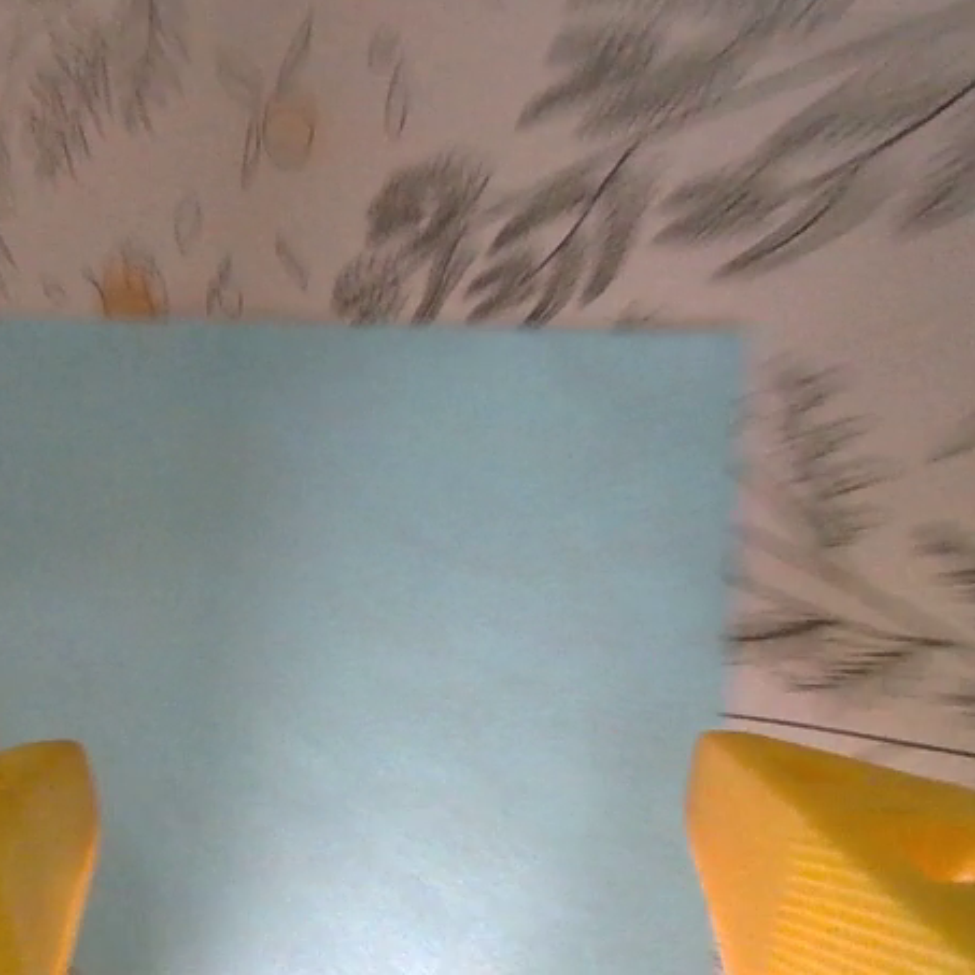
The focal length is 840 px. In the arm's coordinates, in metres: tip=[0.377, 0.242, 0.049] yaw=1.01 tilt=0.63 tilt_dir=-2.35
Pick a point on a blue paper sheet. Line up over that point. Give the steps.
Blue paper sheet: at (364, 599)
Spot straight below the gripper: (538, 637)
Gap right in the image ≈ -0.031 m
Gap up in the image ≈ -0.002 m
Image right, in the arm's axes = (cos(yaw), sin(yaw)) = (cos(1.01), sin(1.01)) = (0.532, 0.847)
Image up, in the arm's axes = (-sin(yaw), cos(yaw)) = (-0.847, 0.532)
Move = gap right * image right + gap up * image up = -0.031 * (0.532, 0.847) + (-0.002) * (-0.847, 0.532) = (-0.015, -0.027) m
New position = tip + move = (0.377, 0.242) + (-0.015, -0.027) = (0.362, 0.215) m
Distance to move = sqrt((-0.015)^2 + (-0.027)^2) = 0.031 m
Lined up to begin with (within 0.02 m)? 0.031 >= 0.02, so no
